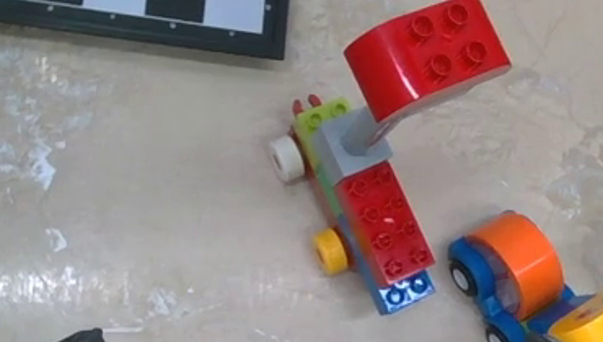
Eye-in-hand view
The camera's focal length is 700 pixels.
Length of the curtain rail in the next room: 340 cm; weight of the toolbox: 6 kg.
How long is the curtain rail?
340 cm
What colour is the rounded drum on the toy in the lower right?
Orange
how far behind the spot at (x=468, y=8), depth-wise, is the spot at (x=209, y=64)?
186 mm farther.
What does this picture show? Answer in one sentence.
It shows a toy vehicle built from colourful plastic blocks on a pale, scuffed surface, with part of another toy vehicle nearby.
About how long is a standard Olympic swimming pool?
50 metres
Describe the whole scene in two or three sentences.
A wheeled toy made of plastic building blocks stands on a shiny beige surface, with a raised block on a grey post. A second, mostly blue toy vehicle is partly visible at the lower right. The corner of a dark-framed board with black and white squares shows at the top left.
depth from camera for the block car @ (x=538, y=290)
That's 406 mm.
